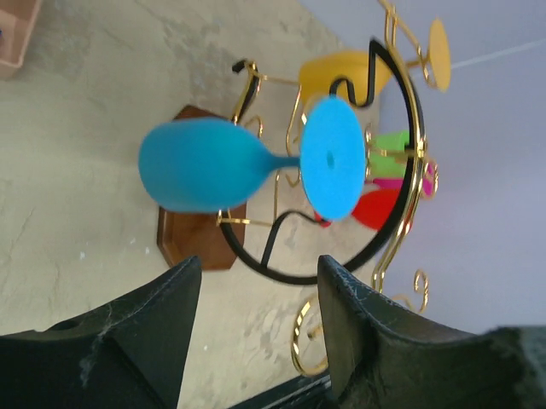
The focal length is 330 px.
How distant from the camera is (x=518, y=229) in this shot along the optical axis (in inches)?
27.40

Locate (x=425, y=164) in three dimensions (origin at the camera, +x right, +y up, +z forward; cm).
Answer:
(12.1, 3.5, 26.9)

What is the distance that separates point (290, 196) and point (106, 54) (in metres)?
0.353

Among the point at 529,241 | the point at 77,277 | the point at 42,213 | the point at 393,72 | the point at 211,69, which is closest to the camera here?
the point at 393,72

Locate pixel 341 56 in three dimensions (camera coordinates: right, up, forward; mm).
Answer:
(80, 187, 409)

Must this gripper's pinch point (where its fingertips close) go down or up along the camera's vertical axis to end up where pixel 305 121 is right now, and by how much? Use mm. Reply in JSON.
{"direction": "up", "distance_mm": 72}

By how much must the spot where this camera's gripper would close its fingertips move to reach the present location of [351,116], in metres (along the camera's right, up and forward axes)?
(0.056, 0.083, 0.065)

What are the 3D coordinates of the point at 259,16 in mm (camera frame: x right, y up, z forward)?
(-29, 316, 545)

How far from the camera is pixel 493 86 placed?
762mm

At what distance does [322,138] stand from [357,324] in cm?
13.3

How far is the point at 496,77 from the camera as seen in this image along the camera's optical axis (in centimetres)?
76.1

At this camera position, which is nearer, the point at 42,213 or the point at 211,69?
the point at 42,213

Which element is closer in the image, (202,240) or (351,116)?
(351,116)

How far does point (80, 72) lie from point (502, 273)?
828 millimetres

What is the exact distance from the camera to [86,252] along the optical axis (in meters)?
0.343

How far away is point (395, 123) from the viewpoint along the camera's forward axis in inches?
35.83

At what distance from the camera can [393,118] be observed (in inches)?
36.07

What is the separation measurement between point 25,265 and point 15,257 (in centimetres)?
1.0

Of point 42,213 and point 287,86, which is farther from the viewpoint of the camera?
point 287,86

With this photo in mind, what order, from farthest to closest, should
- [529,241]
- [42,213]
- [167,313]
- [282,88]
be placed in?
[529,241], [282,88], [42,213], [167,313]

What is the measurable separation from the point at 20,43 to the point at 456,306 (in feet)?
2.851

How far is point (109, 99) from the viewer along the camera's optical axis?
1.188 ft

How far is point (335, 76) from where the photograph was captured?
1.330 ft

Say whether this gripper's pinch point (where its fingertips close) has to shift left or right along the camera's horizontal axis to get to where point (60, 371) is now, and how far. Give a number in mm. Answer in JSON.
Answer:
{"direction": "left", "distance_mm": 24}

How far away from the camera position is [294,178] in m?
0.611

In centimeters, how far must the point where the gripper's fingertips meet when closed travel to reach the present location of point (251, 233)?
37.9

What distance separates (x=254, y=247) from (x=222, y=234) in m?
0.083
